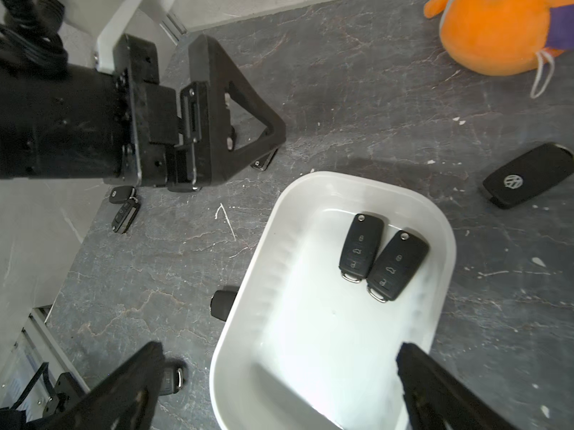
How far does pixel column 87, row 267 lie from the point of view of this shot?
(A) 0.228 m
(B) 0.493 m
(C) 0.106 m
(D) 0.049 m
B
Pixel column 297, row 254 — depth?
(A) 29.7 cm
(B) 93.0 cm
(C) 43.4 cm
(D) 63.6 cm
A
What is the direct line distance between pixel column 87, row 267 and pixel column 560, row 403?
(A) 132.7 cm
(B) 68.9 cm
B
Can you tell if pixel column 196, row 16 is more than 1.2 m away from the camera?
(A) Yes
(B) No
B
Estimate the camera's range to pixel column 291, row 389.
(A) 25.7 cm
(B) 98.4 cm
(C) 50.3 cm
A
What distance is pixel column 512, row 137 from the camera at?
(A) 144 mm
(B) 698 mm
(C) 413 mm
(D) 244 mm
D
